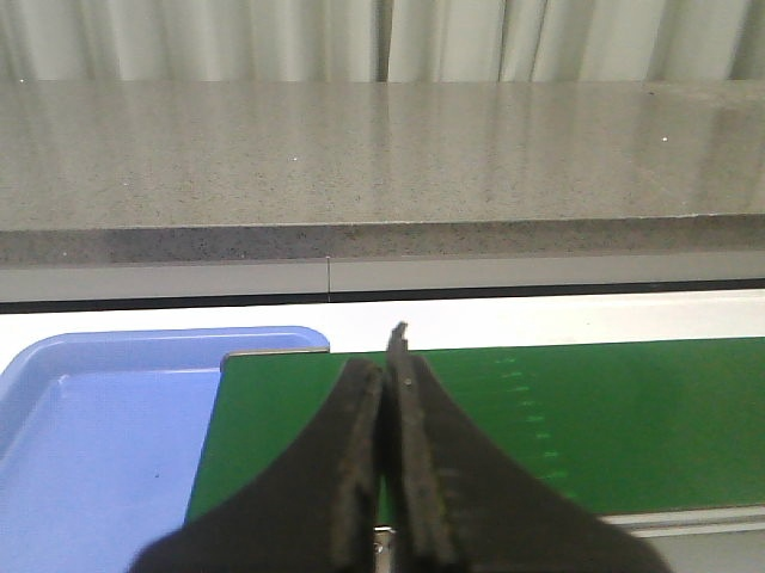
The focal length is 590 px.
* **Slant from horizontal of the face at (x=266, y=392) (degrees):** 5
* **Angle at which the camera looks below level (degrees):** 32
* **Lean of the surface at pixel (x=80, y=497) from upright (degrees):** 89
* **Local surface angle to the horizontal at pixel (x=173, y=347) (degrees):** 76
